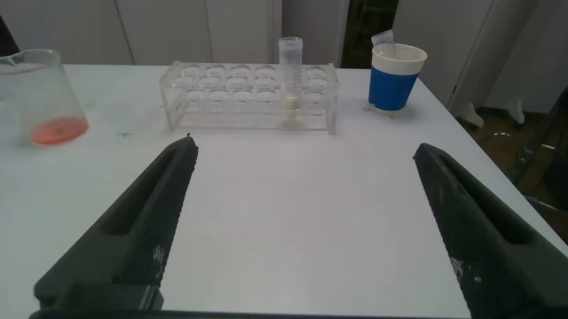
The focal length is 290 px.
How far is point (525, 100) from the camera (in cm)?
176.5
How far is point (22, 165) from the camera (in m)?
0.35
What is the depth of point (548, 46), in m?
1.56
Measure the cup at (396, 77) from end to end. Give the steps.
Real size ≈ 10.2 cm
Edges: (394, 111), (400, 44)
Size in pixels = √((400 − 394)² + (111 − 44)²) = 67 px
